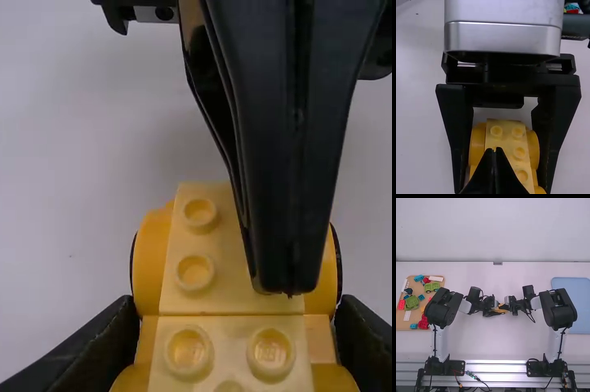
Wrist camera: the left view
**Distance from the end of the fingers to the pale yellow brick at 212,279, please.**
2.9 centimeters.

